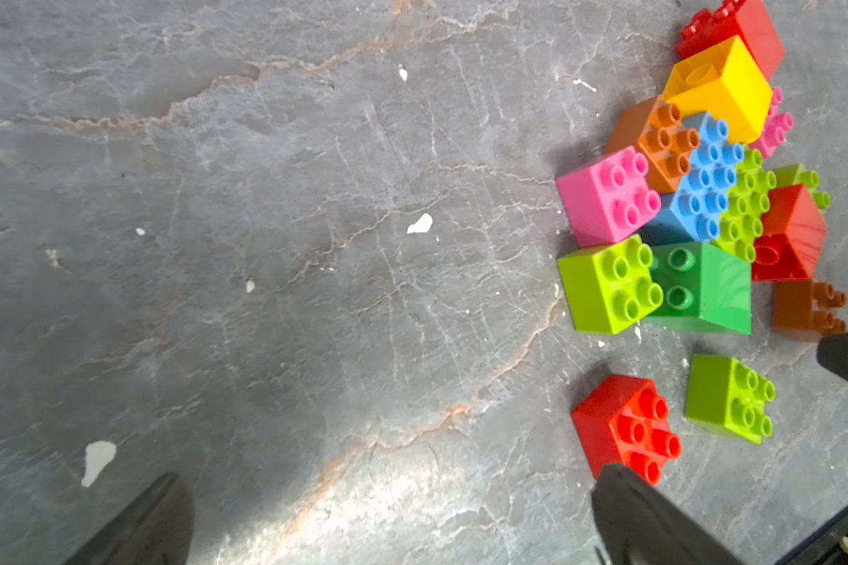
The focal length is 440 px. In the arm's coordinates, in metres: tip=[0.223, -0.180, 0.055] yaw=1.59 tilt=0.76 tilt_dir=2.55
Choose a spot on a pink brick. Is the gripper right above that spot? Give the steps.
Pink brick: at (612, 202)
Spot straight below the gripper: (311, 433)
Error right in the image ≈ 0.122 m
Error up in the image ≈ 0.077 m
Image right, in the arm's axes = (cos(yaw), sin(yaw)) = (cos(1.59), sin(1.59)) = (-0.019, 1.000)
Image up, in the arm's axes = (-sin(yaw), cos(yaw)) = (-1.000, -0.019)
Move = error right · image right + error up · image up = 0.122 · (-0.019, 1.000) + 0.077 · (-1.000, -0.019) = (-0.079, 0.121) m
New position = tip + move = (0.223, -0.180) + (-0.079, 0.121) = (0.144, -0.059) m
Distance to move = √((-0.079)² + 0.121²) = 0.145 m
Lined up (within 0.02 m)? 0.145 ≥ 0.02, so no
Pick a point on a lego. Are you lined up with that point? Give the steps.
Lego: at (621, 415)
Spot straight below the gripper: (311, 433)
Error right in the image ≈ 0.121 m
Error up in the image ≈ -0.004 m
Image right, in the arm's axes = (cos(yaw), sin(yaw)) = (cos(1.59), sin(1.59)) = (-0.019, 1.000)
Image up, in the arm's axes = (-sin(yaw), cos(yaw)) = (-1.000, -0.019)
Move = error right · image right + error up · image up = 0.121 · (-0.019, 1.000) + (-0.004) · (-1.000, -0.019) = (0.002, 0.121) m
New position = tip + move = (0.223, -0.180) + (0.002, 0.121) = (0.225, -0.059) m
Distance to move = √(0.002² + 0.121²) = 0.121 m
Lined up (within 0.02 m)? 0.121 ≥ 0.02, so no
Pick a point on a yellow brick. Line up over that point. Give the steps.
Yellow brick: at (717, 82)
Spot straight below the gripper: (311, 433)
Error right in the image ≈ 0.191 m
Error up in the image ≈ 0.136 m
Image right, in the arm's axes = (cos(yaw), sin(yaw)) = (cos(1.59), sin(1.59)) = (-0.019, 1.000)
Image up, in the arm's axes = (-sin(yaw), cos(yaw)) = (-1.000, -0.019)
Move = error right · image right + error up · image up = 0.191 · (-0.019, 1.000) + 0.136 · (-1.000, -0.019) = (-0.140, 0.188) m
New position = tip + move = (0.223, -0.180) + (-0.140, 0.188) = (0.083, 0.008) m
Distance to move = √((-0.140)² + 0.188²) = 0.234 m
Already lined up (within 0.02 m)? 0.234 ≥ 0.02, so no
